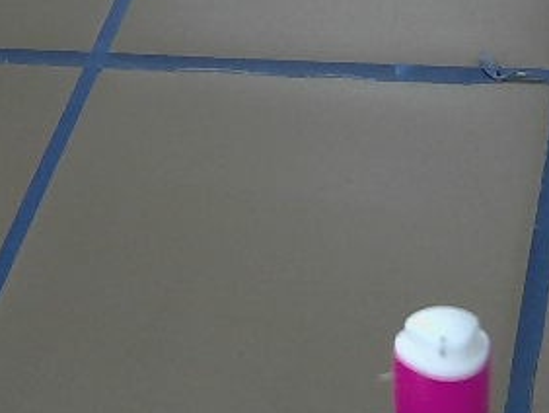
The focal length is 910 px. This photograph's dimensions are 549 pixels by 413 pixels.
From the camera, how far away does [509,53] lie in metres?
0.402

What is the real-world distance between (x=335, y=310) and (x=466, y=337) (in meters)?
0.235

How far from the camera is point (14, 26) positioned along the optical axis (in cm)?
51.9

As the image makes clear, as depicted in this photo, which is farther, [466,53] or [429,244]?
[466,53]

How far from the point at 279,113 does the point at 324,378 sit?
132 mm

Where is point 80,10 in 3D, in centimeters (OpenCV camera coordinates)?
(-10.6, -10.8, 50.8)

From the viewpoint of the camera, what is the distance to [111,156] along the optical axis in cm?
44.9

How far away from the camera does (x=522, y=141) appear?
378 mm

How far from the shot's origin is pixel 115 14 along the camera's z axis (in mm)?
497

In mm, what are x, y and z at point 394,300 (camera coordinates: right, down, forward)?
(48, 38, 364)

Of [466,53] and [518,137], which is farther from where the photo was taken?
[466,53]

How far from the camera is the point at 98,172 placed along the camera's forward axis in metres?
0.447

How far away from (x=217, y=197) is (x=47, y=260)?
8.4 centimetres

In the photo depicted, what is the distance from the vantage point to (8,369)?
411 millimetres

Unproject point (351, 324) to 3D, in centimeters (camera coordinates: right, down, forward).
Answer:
(3.1, 4.7, 36.6)

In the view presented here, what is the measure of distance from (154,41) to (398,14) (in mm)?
130

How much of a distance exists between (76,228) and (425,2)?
0.647ft

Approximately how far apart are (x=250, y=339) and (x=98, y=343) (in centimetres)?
6.9

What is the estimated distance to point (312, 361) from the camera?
36.4 centimetres

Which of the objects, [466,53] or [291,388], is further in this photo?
[466,53]

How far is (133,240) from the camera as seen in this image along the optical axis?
0.422m
